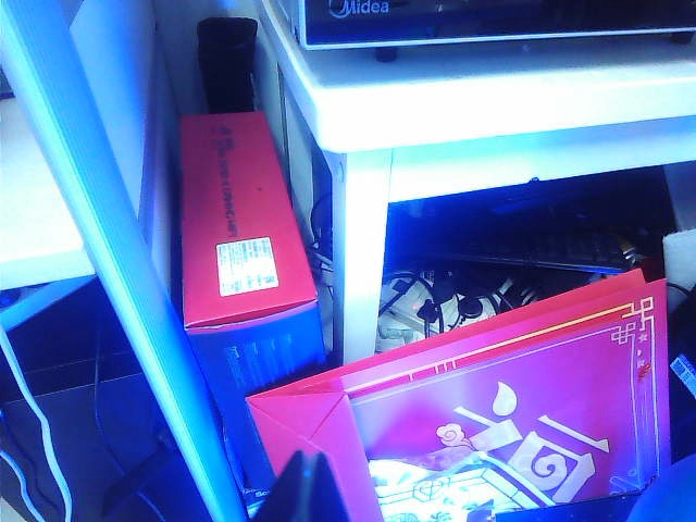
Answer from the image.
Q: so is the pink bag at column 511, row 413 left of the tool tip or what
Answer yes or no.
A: No.
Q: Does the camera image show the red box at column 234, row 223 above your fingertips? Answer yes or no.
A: Yes.
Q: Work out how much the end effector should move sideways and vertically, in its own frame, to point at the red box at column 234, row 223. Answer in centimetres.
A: The alignment correction needed for the red box at column 234, row 223 in the end effector's frame is 12 cm to the left and 12 cm down.
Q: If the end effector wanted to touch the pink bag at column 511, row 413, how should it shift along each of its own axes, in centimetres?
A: Measured from the fingertips in the gripper's frame, the pink bag at column 511, row 413 lies 16 cm to the right, 29 cm down and 30 cm forward.
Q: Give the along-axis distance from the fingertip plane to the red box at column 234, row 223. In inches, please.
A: 15 in from the fingertips.
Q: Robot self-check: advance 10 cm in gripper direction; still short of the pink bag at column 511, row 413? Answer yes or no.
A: Yes.
